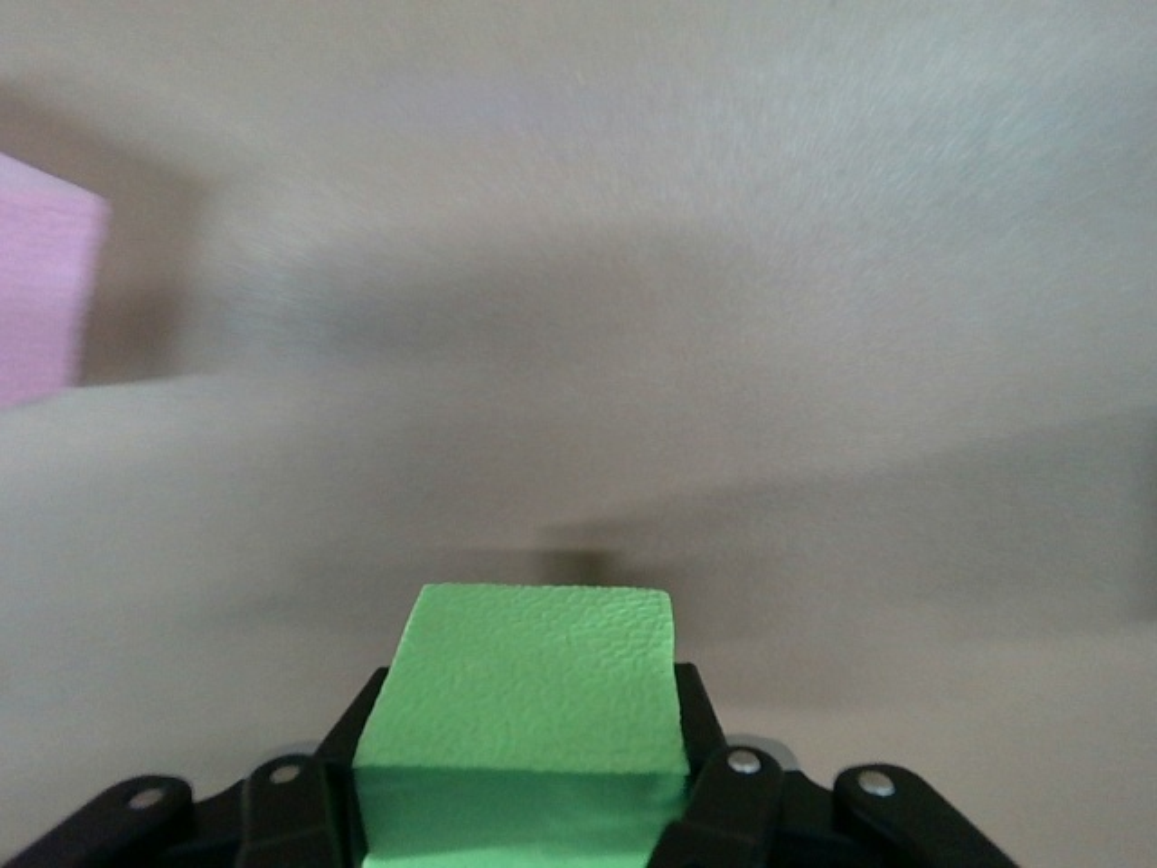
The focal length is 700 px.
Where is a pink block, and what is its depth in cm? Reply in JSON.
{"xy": [49, 217], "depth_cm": 18.0}
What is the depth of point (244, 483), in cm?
21.6
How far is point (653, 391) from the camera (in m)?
0.195
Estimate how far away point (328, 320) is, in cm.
19.9
